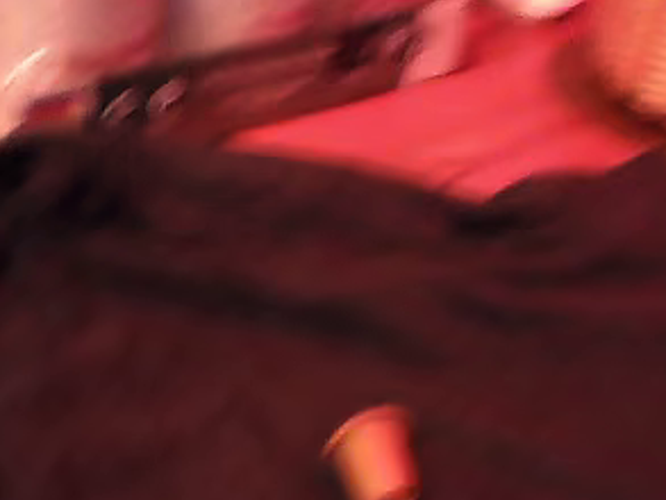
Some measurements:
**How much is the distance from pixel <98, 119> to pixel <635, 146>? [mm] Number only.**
319

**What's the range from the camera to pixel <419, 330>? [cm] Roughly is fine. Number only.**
43

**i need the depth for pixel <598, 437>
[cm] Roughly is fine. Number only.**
40

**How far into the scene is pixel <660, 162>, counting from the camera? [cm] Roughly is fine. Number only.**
52

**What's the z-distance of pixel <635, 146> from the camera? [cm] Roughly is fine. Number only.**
63

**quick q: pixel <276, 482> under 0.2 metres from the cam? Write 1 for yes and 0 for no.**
0

